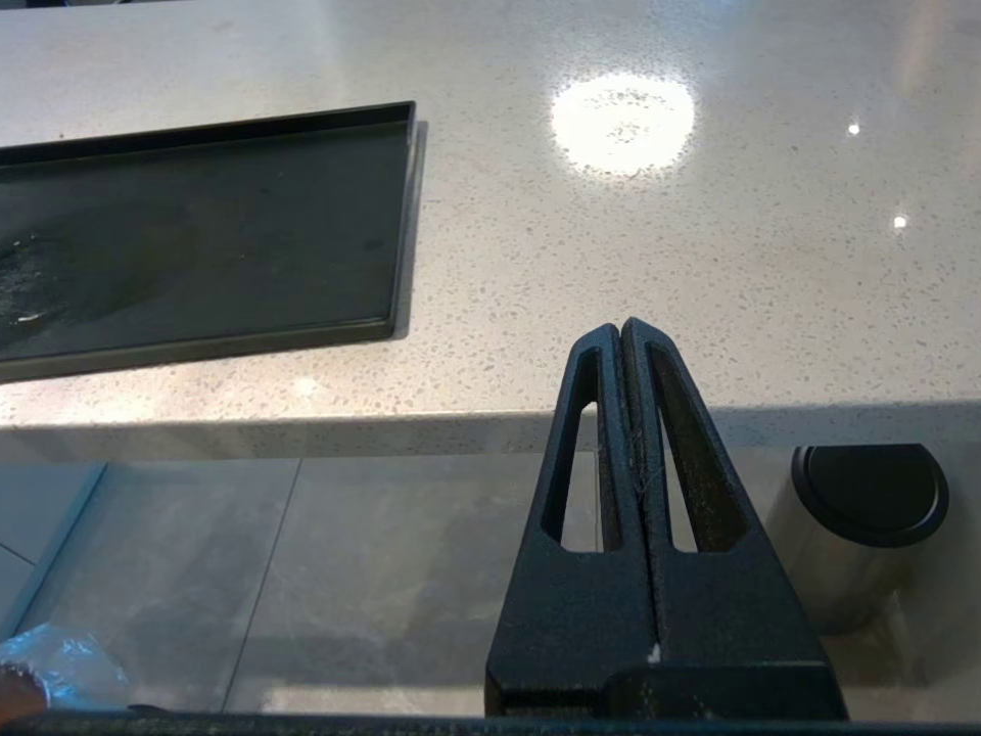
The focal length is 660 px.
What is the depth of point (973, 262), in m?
0.37
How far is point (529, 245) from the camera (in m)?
0.40
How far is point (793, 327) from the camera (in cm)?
34.3
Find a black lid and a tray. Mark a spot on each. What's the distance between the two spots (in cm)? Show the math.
Black lid: pixel (873, 487), depth ≈ 80.3 cm
Tray: pixel (191, 243), depth ≈ 41.2 cm
Offset across the image ≈ 65.4 cm
Depth offset = 80.3 − 41.2 = 39.1 cm
Straight-line distance = √(offset across the image² + depth offset²) = √(65.4² + 39.1²) = 76.2 cm
